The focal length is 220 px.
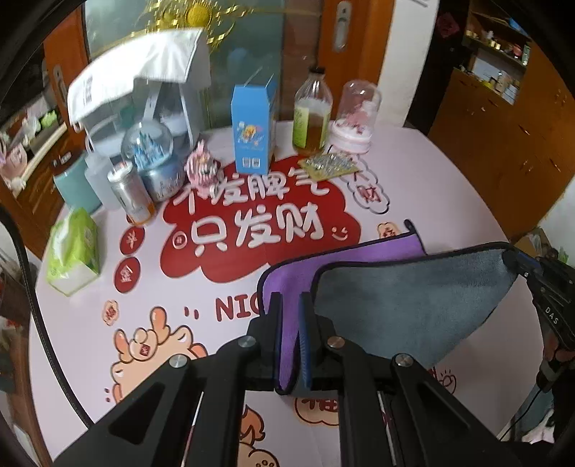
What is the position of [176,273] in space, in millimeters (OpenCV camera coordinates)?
(-159, 45, 293)

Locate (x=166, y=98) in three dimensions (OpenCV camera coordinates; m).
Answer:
(-0.230, -0.278, 0.311)

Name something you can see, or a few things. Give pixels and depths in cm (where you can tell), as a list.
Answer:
- blue carton (251,129): 32.8 cm
- snow globe (151,158): 31.1 cm
- tissue pack (73,251)
- towel (395,301): 27.4 cm
- pink printed table mat (172,316): 25.8 cm
- glass dome (357,115)

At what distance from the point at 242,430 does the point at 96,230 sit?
1.411ft

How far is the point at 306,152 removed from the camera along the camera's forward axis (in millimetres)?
445

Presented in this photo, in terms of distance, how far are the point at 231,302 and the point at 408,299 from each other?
0.24 meters

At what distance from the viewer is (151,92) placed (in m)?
0.28

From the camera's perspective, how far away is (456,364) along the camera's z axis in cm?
22.2

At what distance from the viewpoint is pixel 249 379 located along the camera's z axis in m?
0.06

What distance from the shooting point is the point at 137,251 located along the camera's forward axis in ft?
1.01

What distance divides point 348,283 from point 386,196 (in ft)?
0.72

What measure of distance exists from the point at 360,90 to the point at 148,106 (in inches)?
16.99

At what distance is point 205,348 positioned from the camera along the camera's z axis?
240 millimetres

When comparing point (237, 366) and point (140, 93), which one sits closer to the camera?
point (237, 366)

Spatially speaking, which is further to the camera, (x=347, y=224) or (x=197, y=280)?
(x=347, y=224)

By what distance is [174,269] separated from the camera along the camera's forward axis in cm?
29.6

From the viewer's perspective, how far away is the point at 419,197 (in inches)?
16.24

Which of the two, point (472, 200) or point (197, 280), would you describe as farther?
point (472, 200)
